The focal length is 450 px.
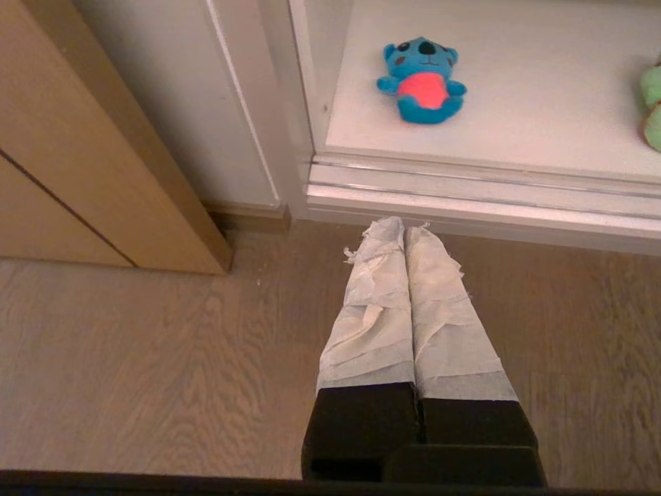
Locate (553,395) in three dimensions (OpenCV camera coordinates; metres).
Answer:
(0.347, 0.229, 0.670)

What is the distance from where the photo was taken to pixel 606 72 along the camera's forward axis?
0.827 metres

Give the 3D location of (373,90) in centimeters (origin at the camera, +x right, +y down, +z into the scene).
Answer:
(8.2, -29.8, 84.6)

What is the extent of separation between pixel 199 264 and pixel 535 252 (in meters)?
0.580

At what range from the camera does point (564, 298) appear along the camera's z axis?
734mm

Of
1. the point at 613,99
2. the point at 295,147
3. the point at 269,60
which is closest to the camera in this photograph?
the point at 269,60

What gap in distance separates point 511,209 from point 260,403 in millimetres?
514

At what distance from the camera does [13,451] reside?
69.8 cm

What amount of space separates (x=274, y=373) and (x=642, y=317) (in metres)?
0.616

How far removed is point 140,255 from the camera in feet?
2.449

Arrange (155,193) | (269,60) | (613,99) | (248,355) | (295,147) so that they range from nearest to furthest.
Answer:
(269,60) < (155,193) < (295,147) < (248,355) < (613,99)

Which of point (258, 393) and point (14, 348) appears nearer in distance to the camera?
point (258, 393)

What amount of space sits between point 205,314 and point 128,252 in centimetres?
15.8

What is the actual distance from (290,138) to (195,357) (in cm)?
38.3

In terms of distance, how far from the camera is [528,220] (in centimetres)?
73.3

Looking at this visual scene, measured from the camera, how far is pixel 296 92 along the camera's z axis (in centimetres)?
64.0

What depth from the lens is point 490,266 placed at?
769 mm

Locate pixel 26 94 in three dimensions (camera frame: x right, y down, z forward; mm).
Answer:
(-270, -137, 414)

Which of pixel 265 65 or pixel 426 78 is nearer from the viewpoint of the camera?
pixel 265 65

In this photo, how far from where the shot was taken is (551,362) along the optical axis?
2.269 feet

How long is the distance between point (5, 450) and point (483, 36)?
1102 mm

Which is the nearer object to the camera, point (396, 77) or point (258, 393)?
point (258, 393)

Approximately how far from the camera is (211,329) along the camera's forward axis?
2.481ft
